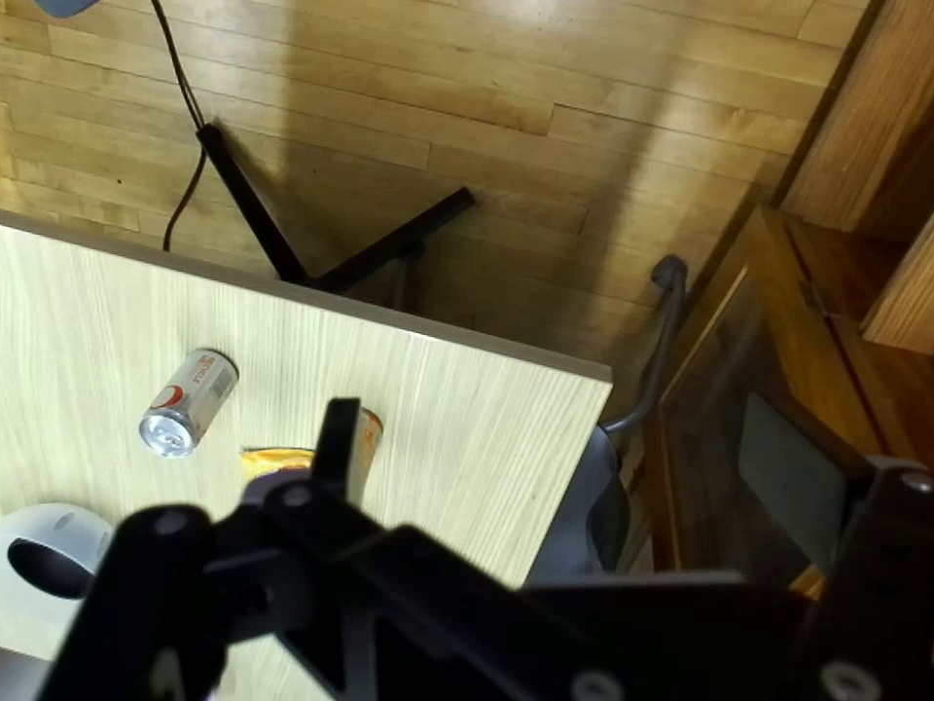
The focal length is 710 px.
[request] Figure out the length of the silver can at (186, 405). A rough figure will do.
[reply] 11 cm.
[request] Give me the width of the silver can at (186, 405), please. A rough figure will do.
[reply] 5 cm.
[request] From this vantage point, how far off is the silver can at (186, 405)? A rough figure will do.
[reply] 65 cm.
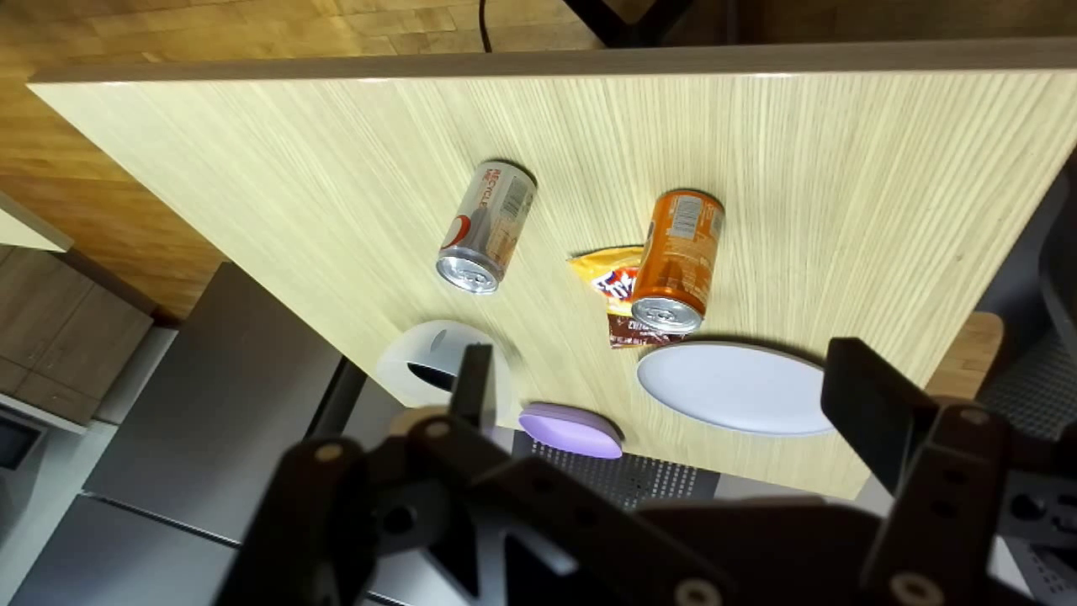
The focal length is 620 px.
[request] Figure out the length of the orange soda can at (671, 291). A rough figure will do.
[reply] 11 cm.
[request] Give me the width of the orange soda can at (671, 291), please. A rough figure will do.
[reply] 5 cm.
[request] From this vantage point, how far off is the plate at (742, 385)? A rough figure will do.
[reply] 74 cm.
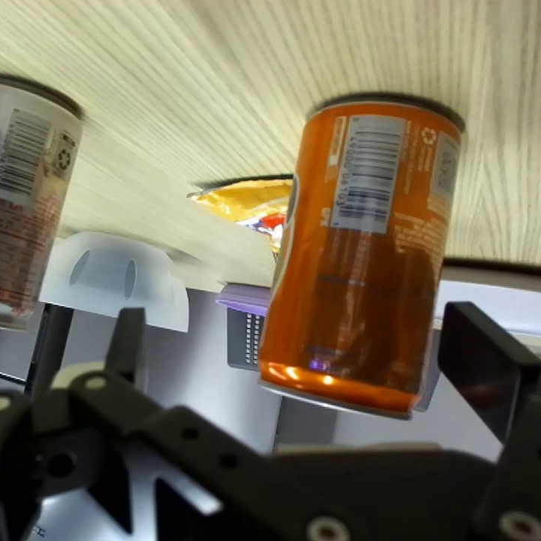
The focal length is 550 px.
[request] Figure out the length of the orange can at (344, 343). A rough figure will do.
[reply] 9 cm.
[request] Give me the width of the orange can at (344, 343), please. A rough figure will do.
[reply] 5 cm.
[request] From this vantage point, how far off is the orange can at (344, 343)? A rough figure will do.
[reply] 16 cm.
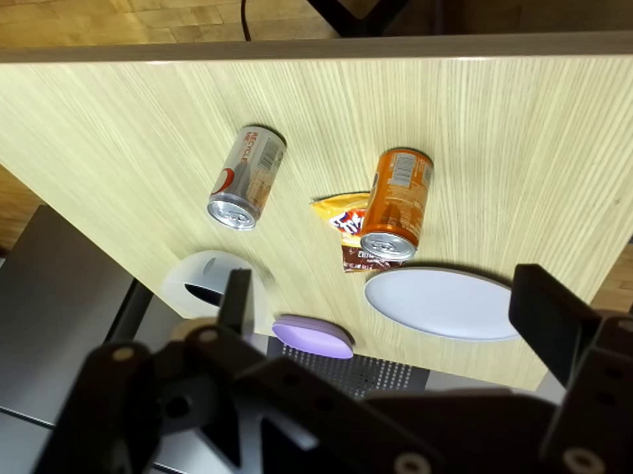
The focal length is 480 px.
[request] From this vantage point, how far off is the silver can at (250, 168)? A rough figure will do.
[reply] 47 cm.
